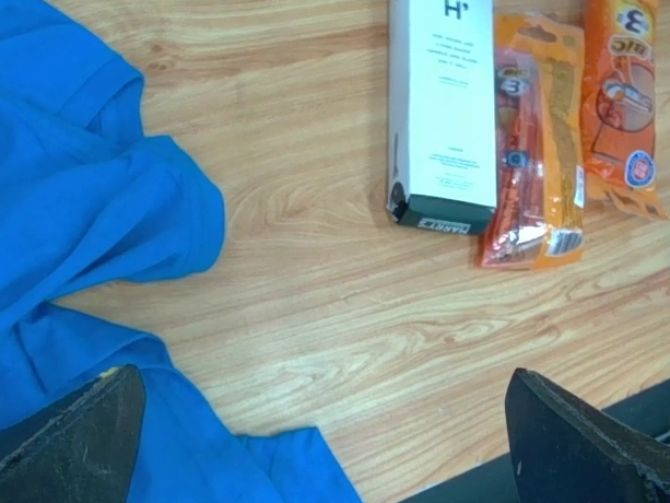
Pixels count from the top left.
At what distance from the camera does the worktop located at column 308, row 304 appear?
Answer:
39.3cm.
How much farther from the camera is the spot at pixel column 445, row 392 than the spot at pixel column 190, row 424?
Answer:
6.5cm.
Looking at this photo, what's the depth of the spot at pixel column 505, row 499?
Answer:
41.5cm.
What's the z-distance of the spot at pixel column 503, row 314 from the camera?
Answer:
43.5cm.
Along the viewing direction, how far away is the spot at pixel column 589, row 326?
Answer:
45.5cm.
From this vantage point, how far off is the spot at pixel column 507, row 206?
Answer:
42.6cm.
